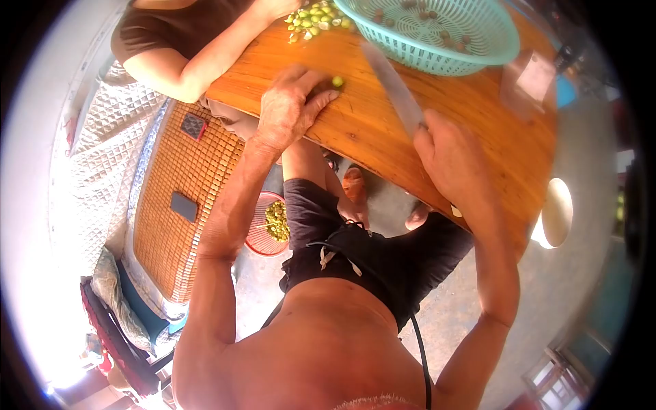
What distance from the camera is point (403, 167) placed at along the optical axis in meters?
0.265

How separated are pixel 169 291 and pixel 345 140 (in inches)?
39.18

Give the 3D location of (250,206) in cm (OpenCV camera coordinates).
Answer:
(-10.9, -0.8, 31.6)

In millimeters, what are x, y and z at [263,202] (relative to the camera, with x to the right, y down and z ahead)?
(-267, -43, 966)

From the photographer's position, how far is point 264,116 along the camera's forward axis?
0.861 ft

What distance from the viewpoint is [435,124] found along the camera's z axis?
0.617ft

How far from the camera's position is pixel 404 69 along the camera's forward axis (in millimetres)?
252

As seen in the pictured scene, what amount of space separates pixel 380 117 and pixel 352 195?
628mm

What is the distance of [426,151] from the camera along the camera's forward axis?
203 millimetres

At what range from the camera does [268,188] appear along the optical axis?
41.41 inches

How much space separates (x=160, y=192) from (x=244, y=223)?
0.704m

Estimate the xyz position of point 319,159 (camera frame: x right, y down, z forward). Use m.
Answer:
(-0.001, -0.148, 0.577)

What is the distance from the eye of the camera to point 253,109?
319 millimetres

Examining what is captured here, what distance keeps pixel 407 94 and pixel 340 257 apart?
0.363 m

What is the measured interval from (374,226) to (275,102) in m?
0.752

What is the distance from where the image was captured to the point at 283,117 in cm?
24.9

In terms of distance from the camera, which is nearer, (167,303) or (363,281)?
(363,281)

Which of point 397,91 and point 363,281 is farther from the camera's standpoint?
point 363,281

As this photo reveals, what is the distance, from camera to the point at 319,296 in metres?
0.391

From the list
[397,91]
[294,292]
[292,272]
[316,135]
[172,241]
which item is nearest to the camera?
[397,91]

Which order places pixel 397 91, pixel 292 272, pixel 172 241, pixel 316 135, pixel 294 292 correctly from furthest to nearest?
pixel 172 241
pixel 292 272
pixel 294 292
pixel 316 135
pixel 397 91

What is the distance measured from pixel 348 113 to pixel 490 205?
0.225m

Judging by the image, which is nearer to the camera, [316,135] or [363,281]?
[316,135]
